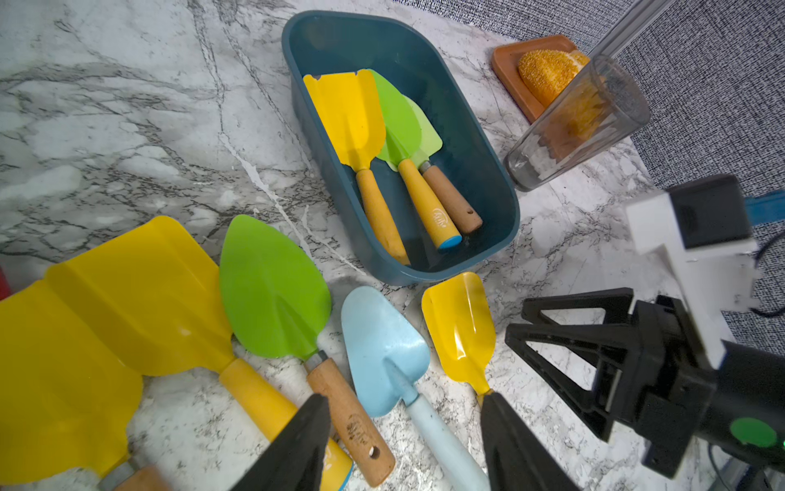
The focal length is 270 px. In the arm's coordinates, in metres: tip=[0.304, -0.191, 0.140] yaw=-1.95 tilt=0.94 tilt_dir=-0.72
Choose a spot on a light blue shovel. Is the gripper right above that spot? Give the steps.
Light blue shovel: pixel (385, 345)
Spot straight below the gripper: (335, 390)
Error right in the image ≈ 0.043 m
Error up in the image ≈ 0.030 m
Image right, in the arm's axes = (cos(yaw), sin(yaw)) = (cos(-1.95), sin(-1.95)) = (-0.370, -0.929)
Image up, in the arm's axes = (-sin(yaw), cos(yaw)) = (0.929, -0.370)
Move = error right · image right + error up · image up = 0.043 · (-0.370, -0.929) + 0.030 · (0.929, -0.370) = (0.012, -0.051) m
Target = tip + move = (0.304, -0.191) + (0.012, -0.051) = (0.316, -0.242) m
Distance to move = √(0.012² + (-0.051)²) = 0.052 m
Lined up (within 0.02 m)? 0.052 ≥ 0.02, so no
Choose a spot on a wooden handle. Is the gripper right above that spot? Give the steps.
Wooden handle: pixel (369, 451)
Spot straight below the gripper: (335, 390)
Error right in the image ≈ 0.022 m
Error up in the image ≈ -0.032 m
Image right, in the arm's axes = (cos(yaw), sin(yaw)) = (cos(-1.95), sin(-1.95)) = (-0.370, -0.929)
Image up, in the arm's axes = (-sin(yaw), cos(yaw)) = (0.929, -0.370)
Move = error right · image right + error up · image up = 0.022 · (-0.370, -0.929) + (-0.032) · (0.929, -0.370) = (-0.038, -0.009) m
Target = tip + move = (0.304, -0.191) + (-0.038, -0.009) = (0.266, -0.200) m
Distance to move = √((-0.038)² + (-0.009)²) = 0.039 m
Lined up (within 0.02 m)? 0.039 ≥ 0.02, so no
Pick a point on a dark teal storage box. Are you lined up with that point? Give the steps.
Dark teal storage box: pixel (331, 41)
Spot straight below the gripper: (335, 390)
Error right in the image ≈ -0.034 m
Error up in the image ≈ 0.274 m
Image right, in the arm's axes = (cos(yaw), sin(yaw)) = (cos(-1.95), sin(-1.95)) = (-0.370, -0.929)
Image up, in the arm's axes = (-sin(yaw), cos(yaw)) = (0.929, -0.370)
Move = error right · image right + error up · image up = -0.034 · (-0.370, -0.929) + 0.274 · (0.929, -0.370) = (0.267, -0.070) m
Target = tip + move = (0.304, -0.191) + (0.267, -0.070) = (0.571, -0.261) m
Distance to move = √(0.267² + (-0.070)²) = 0.276 m
Lined up (within 0.02 m)? 0.276 ≥ 0.02, so no
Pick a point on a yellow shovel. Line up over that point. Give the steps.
Yellow shovel: pixel (456, 311)
Spot straight below the gripper: (335, 390)
Error right in the image ≈ 0.106 m
Error up in the image ≈ 0.058 m
Image right, in the arm's axes = (cos(yaw), sin(yaw)) = (cos(-1.95), sin(-1.95)) = (-0.370, -0.929)
Image up, in the arm's axes = (-sin(yaw), cos(yaw)) = (0.929, -0.370)
Move = error right · image right + error up · image up = 0.106 · (-0.370, -0.929) + 0.058 · (0.929, -0.370) = (0.015, -0.120) m
Target = tip + move = (0.304, -0.191) + (0.015, -0.120) = (0.319, -0.311) m
Distance to move = √(0.015² + (-0.120)²) = 0.121 m
Lined up already (within 0.02 m)? 0.121 ≥ 0.02, so no
